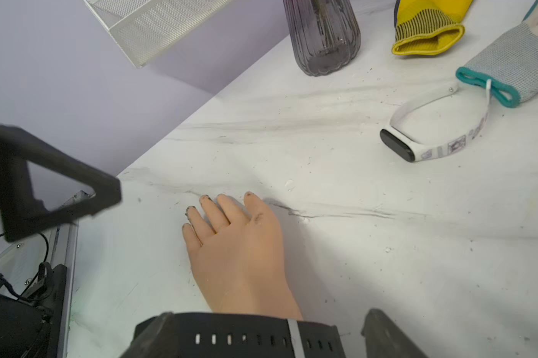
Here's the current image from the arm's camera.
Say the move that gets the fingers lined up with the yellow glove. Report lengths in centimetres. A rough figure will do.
Just 22 centimeters to the right and 13 centimeters up.
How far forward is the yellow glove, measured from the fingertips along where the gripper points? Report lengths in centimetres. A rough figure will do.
35 centimeters from the fingertips.
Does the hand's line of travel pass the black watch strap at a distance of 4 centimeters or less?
yes
